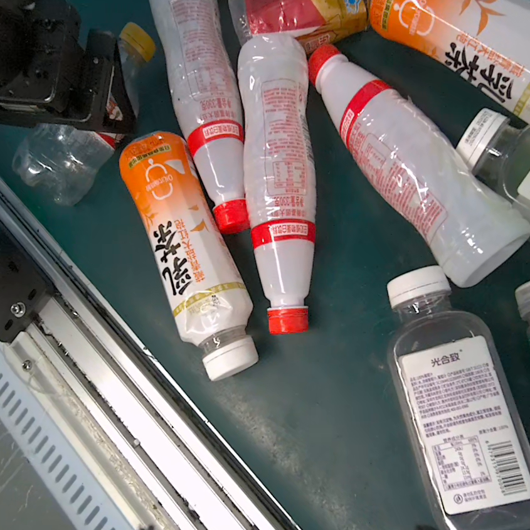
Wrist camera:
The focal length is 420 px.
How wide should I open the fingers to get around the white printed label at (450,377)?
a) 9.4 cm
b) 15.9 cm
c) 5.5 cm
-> c
